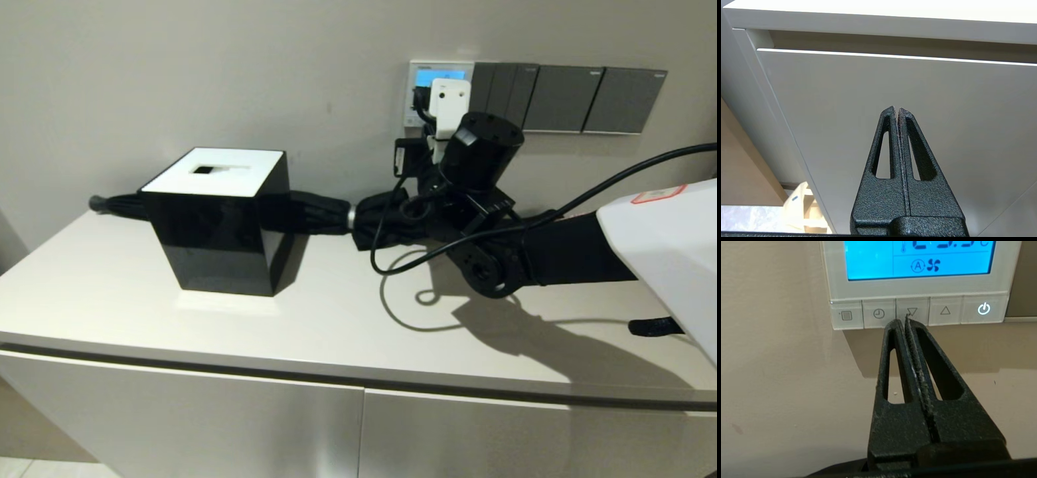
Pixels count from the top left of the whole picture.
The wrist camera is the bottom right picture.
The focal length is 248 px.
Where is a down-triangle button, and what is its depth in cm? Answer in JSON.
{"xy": [912, 312], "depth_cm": 11.4}
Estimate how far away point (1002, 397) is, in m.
0.164
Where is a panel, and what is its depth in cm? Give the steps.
Position in the image: (919, 289)
Endpoints: (825, 266), (1015, 266)
Apparent span = 1015 - 825 = 190 px
Real span ≈ 8.0 cm
Depth = focal length · real span / apparent span = 248 · 8.0 / 190 = 10.4 cm
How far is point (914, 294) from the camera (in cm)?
11.0
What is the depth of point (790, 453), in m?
0.192
